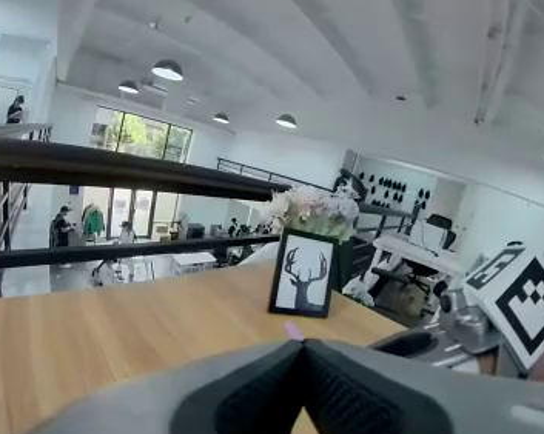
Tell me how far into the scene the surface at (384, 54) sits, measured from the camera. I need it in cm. 360.9 centimeters
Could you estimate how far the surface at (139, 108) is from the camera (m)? 6.440 meters
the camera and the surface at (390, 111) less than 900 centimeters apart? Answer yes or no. yes
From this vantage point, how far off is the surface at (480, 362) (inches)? 4.2 inches
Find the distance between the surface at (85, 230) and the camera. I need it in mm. 6256 millimeters
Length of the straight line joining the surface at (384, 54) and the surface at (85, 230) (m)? 8.862 meters
